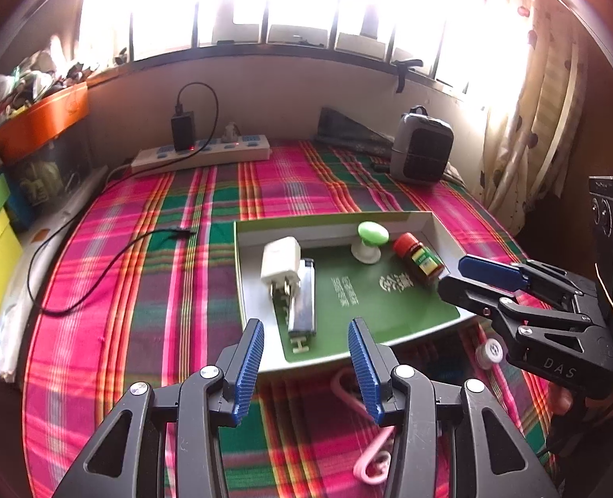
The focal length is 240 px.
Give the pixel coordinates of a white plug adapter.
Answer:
(280, 258)

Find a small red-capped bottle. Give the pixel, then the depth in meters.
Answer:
(418, 260), 0.234 meters

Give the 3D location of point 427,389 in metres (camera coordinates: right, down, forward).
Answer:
(0.040, 0.045, 0.063)

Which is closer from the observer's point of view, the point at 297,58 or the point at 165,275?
the point at 165,275

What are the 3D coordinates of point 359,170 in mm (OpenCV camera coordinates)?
(98, -147, 434)

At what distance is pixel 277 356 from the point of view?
0.571ft

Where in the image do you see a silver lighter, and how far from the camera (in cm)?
(303, 302), 20.2 cm

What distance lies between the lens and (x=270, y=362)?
0.170m

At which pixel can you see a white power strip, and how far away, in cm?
(202,155), 37.6 cm

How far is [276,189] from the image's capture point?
1.124 ft

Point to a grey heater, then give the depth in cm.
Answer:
(422,149), 37.2 cm

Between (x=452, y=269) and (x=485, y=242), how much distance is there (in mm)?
148

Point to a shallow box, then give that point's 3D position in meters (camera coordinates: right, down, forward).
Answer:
(329, 224), at (0.024, -0.026, 0.261)

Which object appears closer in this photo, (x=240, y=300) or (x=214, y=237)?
(x=240, y=300)

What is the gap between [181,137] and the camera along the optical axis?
1.180 ft

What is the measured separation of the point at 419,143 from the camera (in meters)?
0.365

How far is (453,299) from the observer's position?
0.446ft

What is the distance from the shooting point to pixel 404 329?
0.666 ft

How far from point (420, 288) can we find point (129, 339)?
29.0 cm

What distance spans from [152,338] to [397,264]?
0.258 m

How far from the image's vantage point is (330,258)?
0.840 feet

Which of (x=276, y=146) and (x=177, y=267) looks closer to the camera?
(x=177, y=267)

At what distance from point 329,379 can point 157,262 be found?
205mm
